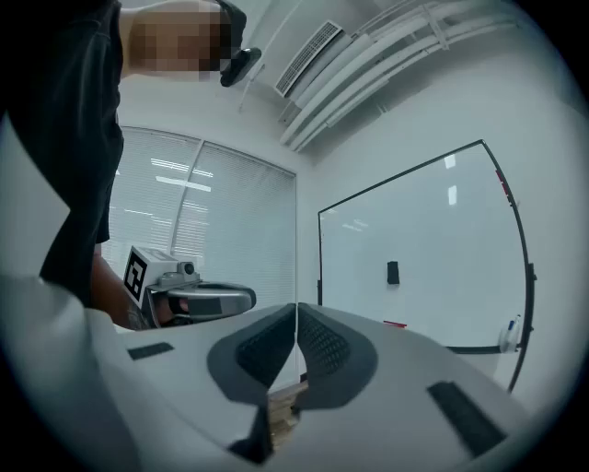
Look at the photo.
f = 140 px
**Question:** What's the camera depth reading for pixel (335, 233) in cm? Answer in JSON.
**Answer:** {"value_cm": 104}

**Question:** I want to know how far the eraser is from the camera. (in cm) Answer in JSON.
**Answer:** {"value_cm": 61}

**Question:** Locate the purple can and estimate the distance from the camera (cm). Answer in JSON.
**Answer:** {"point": null, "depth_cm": null}

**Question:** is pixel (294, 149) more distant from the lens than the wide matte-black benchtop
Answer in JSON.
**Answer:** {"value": null}

